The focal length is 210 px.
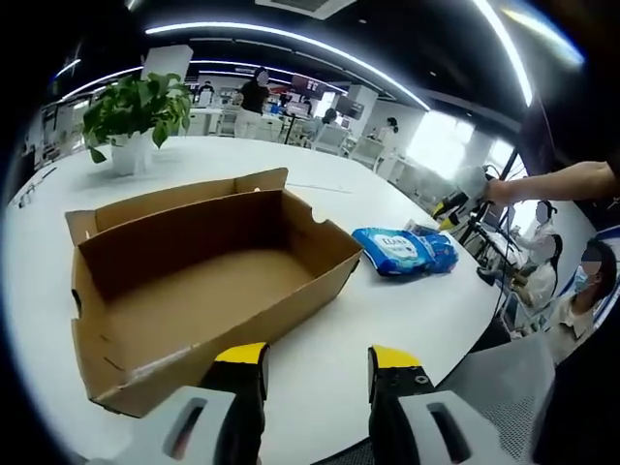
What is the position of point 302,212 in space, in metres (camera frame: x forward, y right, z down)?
(0.274, -0.022, -0.054)

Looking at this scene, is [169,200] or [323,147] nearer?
[169,200]

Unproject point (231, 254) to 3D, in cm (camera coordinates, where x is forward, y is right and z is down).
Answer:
(27.5, -12.7, 0.3)

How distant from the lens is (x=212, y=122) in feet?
7.76

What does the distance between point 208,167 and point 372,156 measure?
2.90 meters

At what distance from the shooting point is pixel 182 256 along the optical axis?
0.22m

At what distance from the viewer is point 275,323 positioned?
0.535ft

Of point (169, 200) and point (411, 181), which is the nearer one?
point (169, 200)

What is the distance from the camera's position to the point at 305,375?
0.18m

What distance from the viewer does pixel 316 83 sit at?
234.0 centimetres

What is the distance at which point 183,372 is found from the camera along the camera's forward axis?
0.311 feet

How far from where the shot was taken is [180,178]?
404 mm

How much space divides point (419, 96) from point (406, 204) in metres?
4.71

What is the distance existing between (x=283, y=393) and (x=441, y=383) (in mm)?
222

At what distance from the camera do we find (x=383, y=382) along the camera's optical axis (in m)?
0.07

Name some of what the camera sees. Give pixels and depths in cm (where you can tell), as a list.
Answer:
- blue soft pack (405, 250): 38.1 cm
- brown cardboard shoe box (209, 276): 23.4 cm
- white table (407, 310): 30.6 cm
- potted plant (137, 110)

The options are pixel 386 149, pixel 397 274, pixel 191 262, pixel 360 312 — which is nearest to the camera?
pixel 191 262

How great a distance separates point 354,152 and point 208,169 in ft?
8.85
